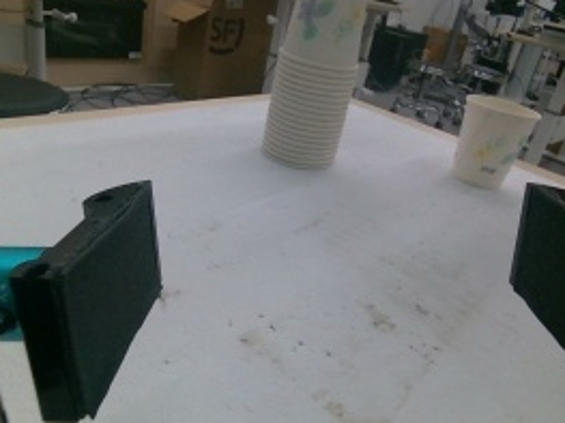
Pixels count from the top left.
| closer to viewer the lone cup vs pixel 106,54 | lone cup |
